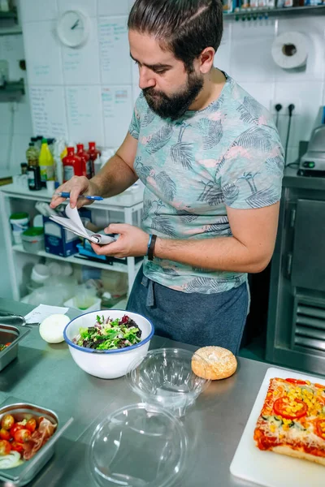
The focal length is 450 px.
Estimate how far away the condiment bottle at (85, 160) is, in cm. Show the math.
Endpoints: (79, 143), (89, 178)
True span ≈ 22.5 cm
Span in pixels = √((89 − 79)² + (178 − 143)²) = 36 px
Depth = focal length × true span ÷ span in pixels = 450 × 22.5 ÷ 36 = 281.2 cm
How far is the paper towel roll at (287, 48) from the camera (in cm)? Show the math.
Endpoints: (290, 31), (289, 70)
True span ≈ 19.4 cm
Span in pixels = √((290 − 289)² + (70 − 31)²) = 39 px
Depth = focal length × true span ÷ span in pixels = 450 × 19.4 ÷ 39 = 223.8 cm
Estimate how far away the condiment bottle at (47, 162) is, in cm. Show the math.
Endpoints: (41, 141), (46, 185)
True span ≈ 27.9 cm
Span in pixels = √((46 − 41)² + (185 − 141)²) = 44 px
Depth = focal length × true span ÷ span in pixels = 450 × 27.9 ÷ 44 = 285.3 cm
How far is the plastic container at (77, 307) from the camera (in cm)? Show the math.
Endpoints: (64, 305), (101, 304)
True span ≈ 22.8 cm
Span in pixels = √((101 − 64)² + (305 − 304)²) = 37 px
Depth = focal length × true span ÷ span in pixels = 450 × 22.8 ÷ 37 = 277.3 cm
